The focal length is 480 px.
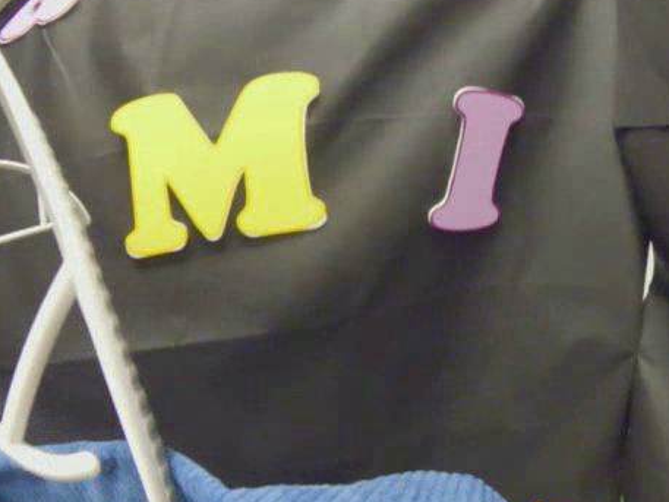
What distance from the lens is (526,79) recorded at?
0.742 meters

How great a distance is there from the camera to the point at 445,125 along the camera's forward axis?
74.1 cm

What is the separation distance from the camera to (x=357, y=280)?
30.39 inches

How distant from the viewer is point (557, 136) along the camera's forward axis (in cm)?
75.0

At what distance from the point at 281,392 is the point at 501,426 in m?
0.442

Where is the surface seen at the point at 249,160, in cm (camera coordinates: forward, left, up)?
(73.0, 14.3, 16.3)

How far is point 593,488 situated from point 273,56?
1209 mm

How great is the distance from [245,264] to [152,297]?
7.06 inches

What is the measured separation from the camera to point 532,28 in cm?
72.1

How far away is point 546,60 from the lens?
0.744 meters

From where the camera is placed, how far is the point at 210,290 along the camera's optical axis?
0.762m

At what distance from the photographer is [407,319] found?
78.9 centimetres

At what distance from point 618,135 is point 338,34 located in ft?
1.786

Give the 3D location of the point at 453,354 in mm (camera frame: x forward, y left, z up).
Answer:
(803, -211, -213)

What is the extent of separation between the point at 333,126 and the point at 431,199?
0.213 meters

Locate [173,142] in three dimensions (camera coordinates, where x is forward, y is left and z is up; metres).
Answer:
(0.712, 0.273, 0.201)

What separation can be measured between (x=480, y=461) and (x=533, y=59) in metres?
0.916

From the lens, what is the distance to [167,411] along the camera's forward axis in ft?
2.556
